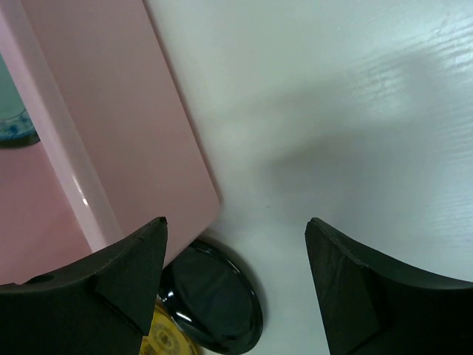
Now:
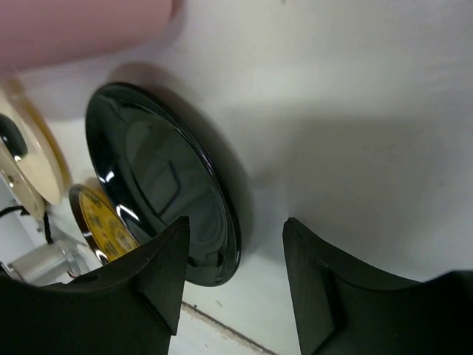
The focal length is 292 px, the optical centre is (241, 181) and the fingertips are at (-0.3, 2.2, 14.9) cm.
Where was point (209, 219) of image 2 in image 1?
[235, 304]
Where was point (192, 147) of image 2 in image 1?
[223, 260]
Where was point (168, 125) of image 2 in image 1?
[211, 255]
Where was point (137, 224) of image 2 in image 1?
[189, 323]
